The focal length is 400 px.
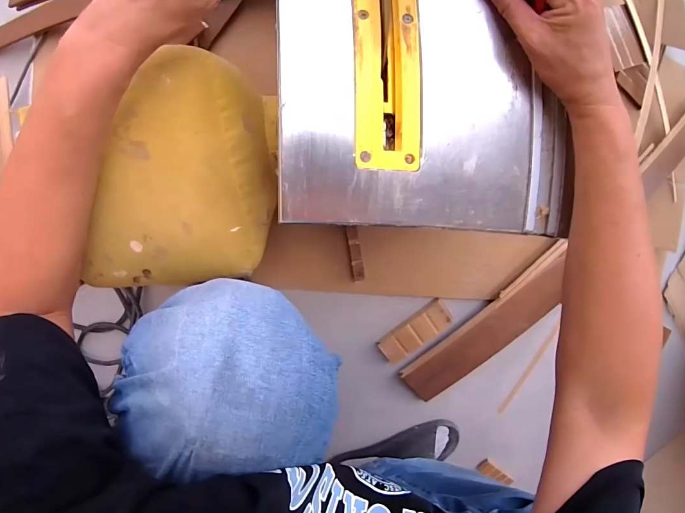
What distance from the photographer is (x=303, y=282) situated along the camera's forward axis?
1.942ft

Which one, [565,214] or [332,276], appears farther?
[332,276]

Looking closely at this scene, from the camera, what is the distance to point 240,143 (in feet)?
1.123

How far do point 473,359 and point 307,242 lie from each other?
35.2 cm

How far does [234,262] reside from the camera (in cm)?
36.1

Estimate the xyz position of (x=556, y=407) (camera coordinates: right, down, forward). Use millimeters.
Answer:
(192, 122, 291)

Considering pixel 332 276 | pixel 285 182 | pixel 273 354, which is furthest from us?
pixel 332 276

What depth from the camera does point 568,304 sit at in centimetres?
28.6

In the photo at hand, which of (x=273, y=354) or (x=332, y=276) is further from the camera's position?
(x=332, y=276)

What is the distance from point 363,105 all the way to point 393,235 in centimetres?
33.4

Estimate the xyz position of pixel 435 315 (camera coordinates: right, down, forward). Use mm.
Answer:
(151, 92, 628)

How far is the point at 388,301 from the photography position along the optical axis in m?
0.625

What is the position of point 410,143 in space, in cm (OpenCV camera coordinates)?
(5.3, -8.6, 29.1)

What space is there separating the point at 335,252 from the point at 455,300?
224mm

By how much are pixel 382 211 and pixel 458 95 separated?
114 mm

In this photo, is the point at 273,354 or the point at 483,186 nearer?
the point at 273,354

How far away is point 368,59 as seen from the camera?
0.269m

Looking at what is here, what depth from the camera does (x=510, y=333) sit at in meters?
0.645

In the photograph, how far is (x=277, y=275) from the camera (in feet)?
1.932

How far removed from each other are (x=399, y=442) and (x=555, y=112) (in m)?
0.609

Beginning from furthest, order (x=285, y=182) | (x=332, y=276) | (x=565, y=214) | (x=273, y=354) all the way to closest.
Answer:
1. (x=332, y=276)
2. (x=565, y=214)
3. (x=285, y=182)
4. (x=273, y=354)

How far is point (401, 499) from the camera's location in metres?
0.271

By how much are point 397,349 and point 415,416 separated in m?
0.159
